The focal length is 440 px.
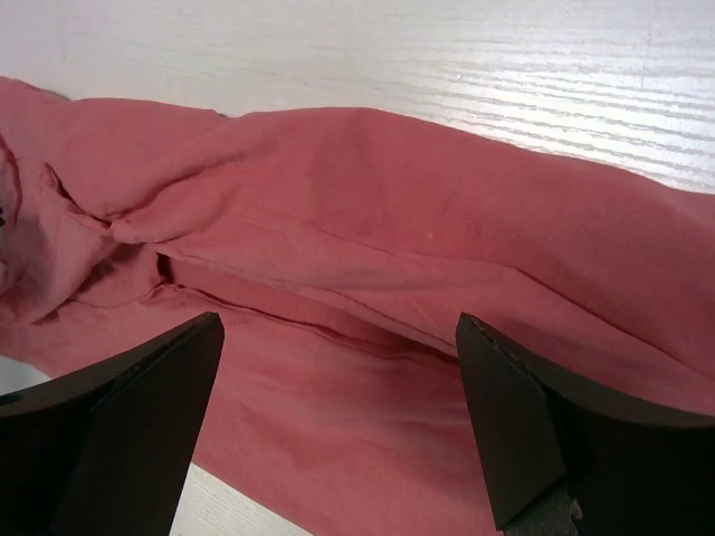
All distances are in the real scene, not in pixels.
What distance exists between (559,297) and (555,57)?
9.5cm

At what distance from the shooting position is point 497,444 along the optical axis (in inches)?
4.27

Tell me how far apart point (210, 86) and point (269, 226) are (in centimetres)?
9.8

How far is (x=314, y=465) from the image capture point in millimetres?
261

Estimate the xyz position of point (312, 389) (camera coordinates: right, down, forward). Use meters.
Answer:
(-0.026, 0.066, 0.253)

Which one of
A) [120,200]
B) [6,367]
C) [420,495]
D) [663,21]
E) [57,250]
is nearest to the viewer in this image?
[663,21]

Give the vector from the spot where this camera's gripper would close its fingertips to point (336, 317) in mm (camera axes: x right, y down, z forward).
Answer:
(-5, 7, 89)

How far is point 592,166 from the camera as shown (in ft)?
0.549

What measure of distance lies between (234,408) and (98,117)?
20.8 cm

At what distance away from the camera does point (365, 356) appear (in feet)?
0.755

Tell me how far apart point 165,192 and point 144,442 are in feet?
0.612

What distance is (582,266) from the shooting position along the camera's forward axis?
174mm

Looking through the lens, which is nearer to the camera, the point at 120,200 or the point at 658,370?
the point at 658,370

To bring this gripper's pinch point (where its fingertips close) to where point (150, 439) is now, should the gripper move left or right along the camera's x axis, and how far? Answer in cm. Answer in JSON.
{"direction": "left", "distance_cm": 4.0}

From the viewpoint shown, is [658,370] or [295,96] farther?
[295,96]

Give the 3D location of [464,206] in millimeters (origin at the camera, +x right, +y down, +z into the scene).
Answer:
(47, -31, 194)

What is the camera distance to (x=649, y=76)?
0.155 metres

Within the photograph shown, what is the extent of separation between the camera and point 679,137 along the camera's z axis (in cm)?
15.3

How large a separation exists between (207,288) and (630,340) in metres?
0.236

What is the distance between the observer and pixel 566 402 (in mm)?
76

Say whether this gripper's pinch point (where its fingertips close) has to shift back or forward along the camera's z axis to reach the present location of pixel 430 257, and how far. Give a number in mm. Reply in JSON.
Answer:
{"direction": "forward", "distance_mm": 54}

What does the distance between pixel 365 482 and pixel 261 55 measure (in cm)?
24.3

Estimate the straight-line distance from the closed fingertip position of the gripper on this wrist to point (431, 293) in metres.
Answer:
0.070

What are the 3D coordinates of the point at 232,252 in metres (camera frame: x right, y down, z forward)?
(-0.070, -0.012, 0.244)

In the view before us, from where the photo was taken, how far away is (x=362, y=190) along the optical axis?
0.218 m

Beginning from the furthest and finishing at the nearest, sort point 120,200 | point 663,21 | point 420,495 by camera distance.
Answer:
point 120,200 > point 420,495 > point 663,21
